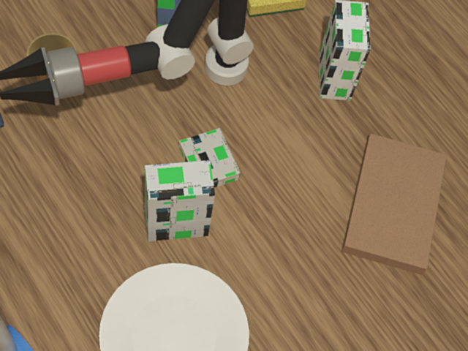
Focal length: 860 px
**Question:** Give me the range from the camera to the box at x=178, y=199. Answer in centimeters.
**Answer:** 127

**Question:** Give me the range from the camera to point x=129, y=105. Answer in centimeters.
**Answer:** 151

**Question:** Give me the range from the camera to point x=164, y=50. Answer in centimeters.
**Answer:** 134

**Question:** Give me the range from the camera to point x=389, y=273. Answer in centimeters.
**Answer:** 141

**Question:** Give me the range from the camera to point x=216, y=326. Answer in centimeters.
**Answer:** 134

**Question:** Give me the range from the camera to point x=189, y=349. Answer in centimeters.
**Answer:** 132

**Question:** Looking at this photo, what's the depth of point x=145, y=281? Answer in centimeters.
**Answer:** 135

